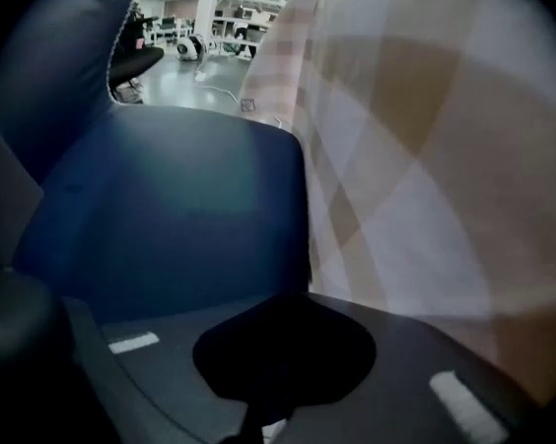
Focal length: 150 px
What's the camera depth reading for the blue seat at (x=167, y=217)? About 0.118 m.
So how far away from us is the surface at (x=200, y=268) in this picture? About 0.114 m.
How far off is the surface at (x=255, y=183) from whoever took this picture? About 0.161 m.
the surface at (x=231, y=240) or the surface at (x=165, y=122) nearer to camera The surface at (x=231, y=240).
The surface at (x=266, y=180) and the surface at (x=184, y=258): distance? About 0.115 m.
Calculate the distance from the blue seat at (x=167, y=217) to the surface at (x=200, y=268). About 0.056 m.
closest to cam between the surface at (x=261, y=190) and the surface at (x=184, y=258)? The surface at (x=184, y=258).
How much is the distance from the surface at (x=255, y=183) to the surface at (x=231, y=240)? About 0.069 m.
